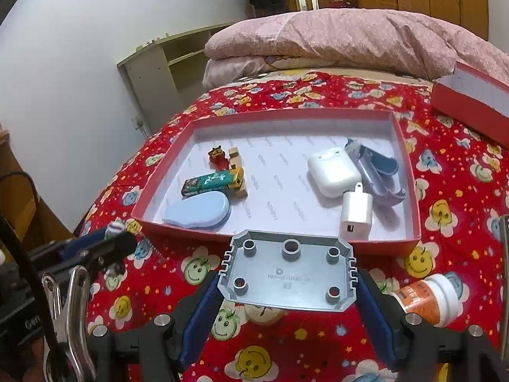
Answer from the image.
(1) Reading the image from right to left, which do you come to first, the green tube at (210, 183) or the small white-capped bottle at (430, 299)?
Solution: the small white-capped bottle
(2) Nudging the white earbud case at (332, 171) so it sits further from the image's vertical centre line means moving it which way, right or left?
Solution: right
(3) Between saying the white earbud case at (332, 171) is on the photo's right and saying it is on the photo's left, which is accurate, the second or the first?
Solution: the first
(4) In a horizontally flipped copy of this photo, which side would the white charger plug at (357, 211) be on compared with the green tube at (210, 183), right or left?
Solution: left
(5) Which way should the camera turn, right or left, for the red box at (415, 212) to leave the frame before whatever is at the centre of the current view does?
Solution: left
